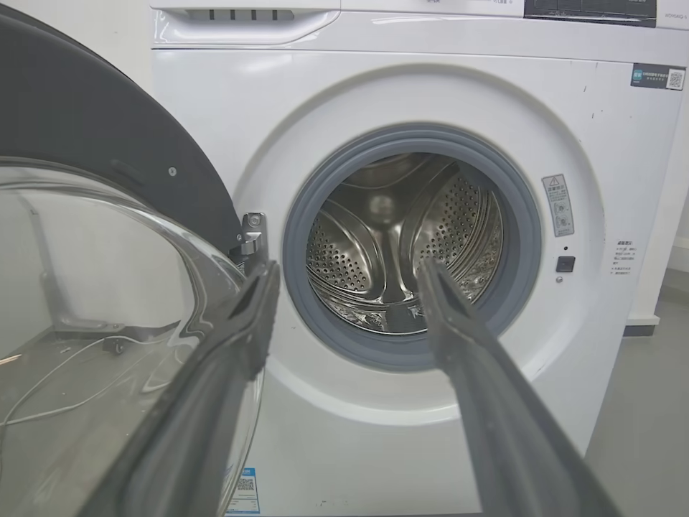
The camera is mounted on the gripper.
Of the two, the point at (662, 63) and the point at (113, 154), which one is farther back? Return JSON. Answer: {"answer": "point at (662, 63)"}
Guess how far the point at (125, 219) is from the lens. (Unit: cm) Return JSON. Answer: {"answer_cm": 23.4}
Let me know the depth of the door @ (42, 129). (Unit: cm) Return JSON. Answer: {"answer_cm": 20.6}
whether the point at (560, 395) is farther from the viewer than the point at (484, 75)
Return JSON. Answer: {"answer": true}
